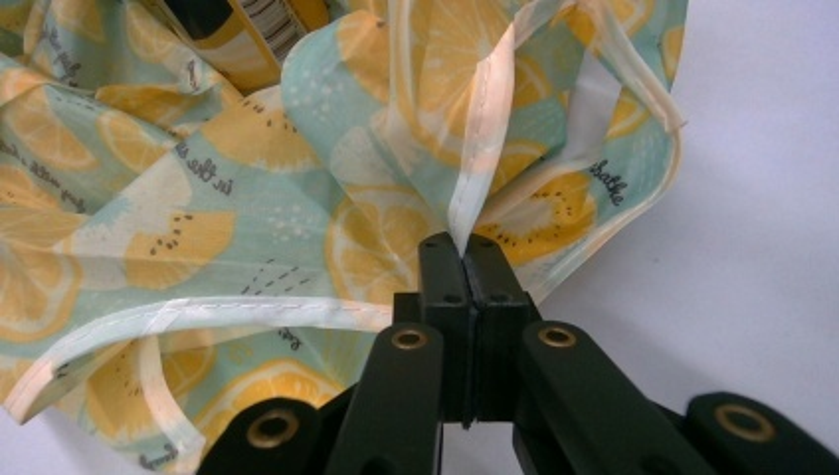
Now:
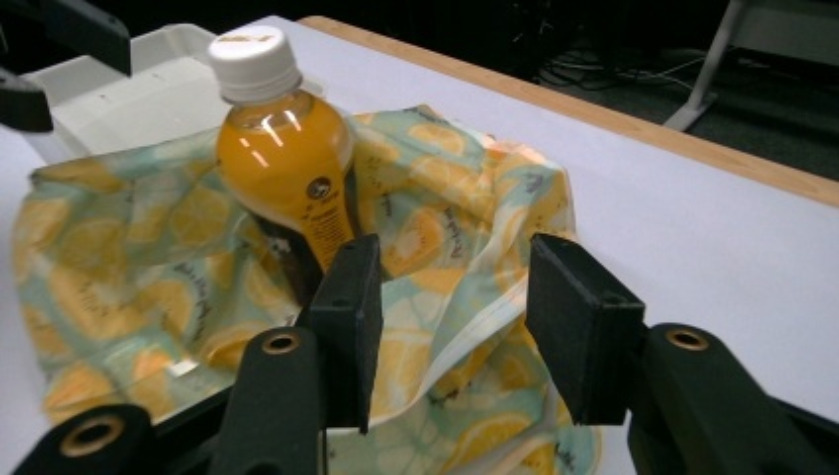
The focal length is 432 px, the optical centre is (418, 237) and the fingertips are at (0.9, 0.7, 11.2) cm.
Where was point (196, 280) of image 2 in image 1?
[53, 33]
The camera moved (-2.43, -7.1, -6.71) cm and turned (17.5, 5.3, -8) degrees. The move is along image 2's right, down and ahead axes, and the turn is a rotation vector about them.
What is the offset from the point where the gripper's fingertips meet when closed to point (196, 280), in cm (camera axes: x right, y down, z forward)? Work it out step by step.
Same point in image 1: (53, 33)
Lens distortion: small
Without the rotation = (53, 33) rotated by (-17.5, -5.3, 8) degrees = (48, 120)
Shift in y = 120 − 280 = -160 px
Pixels from centre = 120 − 237 = -117 px
Depth = (focal length × move down − pixels from centre × move ahead) / shift = (432 × (-7.1) − (-117) × (-6.71)) / (-160) = (-3067.2 − 785.07) / (-160) = -3852.27 / (-160) = 24.1 cm
Right of the camera = (x − centre x) × depth / focal length = (196 − 418) × 24.1 / 432 = -12.4 cm
Down from the camera = (y − centre y) × depth / focal length = (280 − 237) × 24.1 / 432 = 2.4 cm
Offset = (right, down, depth) − fingertips = (-12.4, 2.4, 24.1) − (0.9, 0.7, 11.2) = (-13.3, 1.7, 12.9) cm
Would closing now pinch that exact spot? no
